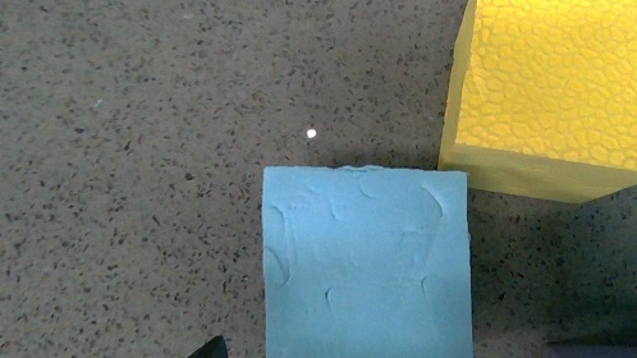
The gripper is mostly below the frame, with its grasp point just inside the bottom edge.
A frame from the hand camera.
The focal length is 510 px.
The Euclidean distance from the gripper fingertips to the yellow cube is 3.2 in.
